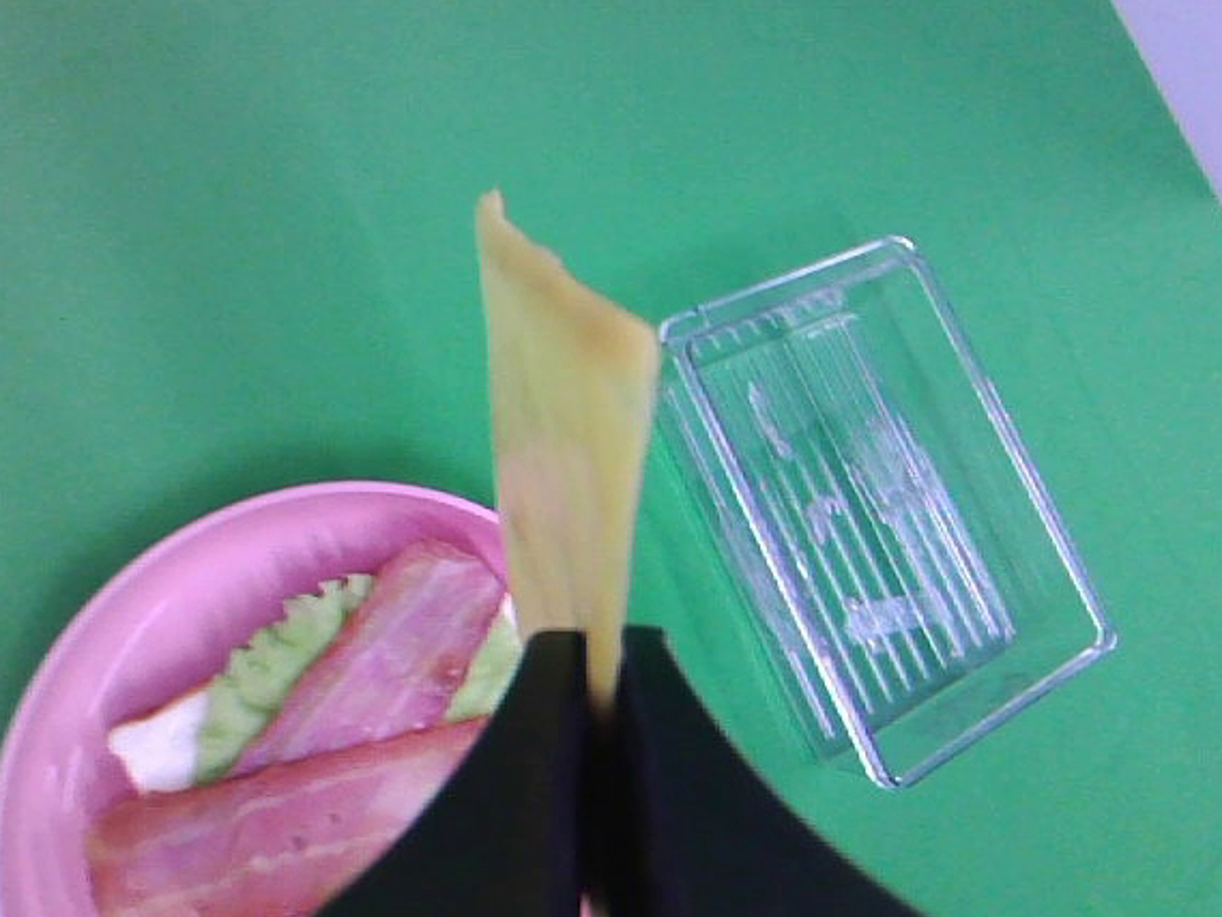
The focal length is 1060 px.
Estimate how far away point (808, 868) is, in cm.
7.2
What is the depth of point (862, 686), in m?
0.450
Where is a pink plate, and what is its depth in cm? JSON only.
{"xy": [159, 628], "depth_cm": 34.6}
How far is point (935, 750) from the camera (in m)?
0.401
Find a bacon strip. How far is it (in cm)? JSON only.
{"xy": [389, 675], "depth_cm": 34.8}
